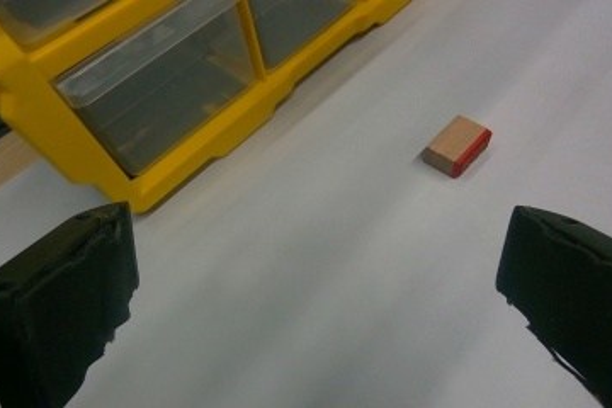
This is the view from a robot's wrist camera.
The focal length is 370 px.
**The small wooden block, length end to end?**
3.8 centimeters

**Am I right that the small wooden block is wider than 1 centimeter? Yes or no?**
Yes

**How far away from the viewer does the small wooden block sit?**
22.6 centimeters

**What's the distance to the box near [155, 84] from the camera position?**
21.1 centimeters

